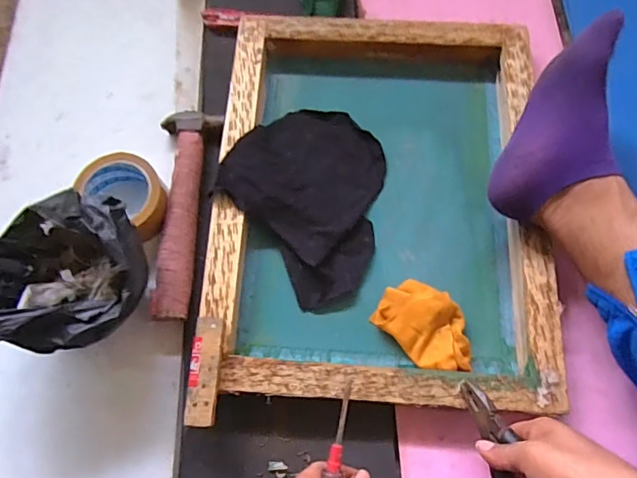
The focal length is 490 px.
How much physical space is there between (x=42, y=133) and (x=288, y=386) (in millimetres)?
438

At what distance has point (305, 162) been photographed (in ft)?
1.930

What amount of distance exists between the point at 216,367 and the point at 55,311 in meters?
0.156

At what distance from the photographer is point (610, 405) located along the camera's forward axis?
1.665ft

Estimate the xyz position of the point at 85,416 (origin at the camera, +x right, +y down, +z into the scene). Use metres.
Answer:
(-0.247, 0.188, 0.517)

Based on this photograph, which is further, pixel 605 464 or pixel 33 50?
pixel 33 50

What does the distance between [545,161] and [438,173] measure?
13.3cm

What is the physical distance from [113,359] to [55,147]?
0.275 metres

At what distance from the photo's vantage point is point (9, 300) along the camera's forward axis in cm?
47.3

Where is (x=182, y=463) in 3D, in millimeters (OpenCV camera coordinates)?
(-141, 233, 506)

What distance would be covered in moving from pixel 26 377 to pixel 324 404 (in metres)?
0.321

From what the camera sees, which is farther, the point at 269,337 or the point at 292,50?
the point at 292,50

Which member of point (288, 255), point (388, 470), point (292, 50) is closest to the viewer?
point (388, 470)

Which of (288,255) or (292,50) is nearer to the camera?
(288,255)

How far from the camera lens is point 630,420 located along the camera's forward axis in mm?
499

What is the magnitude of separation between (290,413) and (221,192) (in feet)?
0.832

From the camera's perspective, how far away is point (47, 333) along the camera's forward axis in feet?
1.421

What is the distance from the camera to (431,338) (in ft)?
1.721

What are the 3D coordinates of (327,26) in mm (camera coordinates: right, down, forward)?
(12, -272, 627)

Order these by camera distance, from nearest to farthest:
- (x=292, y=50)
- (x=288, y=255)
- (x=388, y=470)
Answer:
(x=388, y=470)
(x=288, y=255)
(x=292, y=50)

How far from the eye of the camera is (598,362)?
0.519 meters

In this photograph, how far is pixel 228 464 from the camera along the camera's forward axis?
50.1cm

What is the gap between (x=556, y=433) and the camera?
388mm
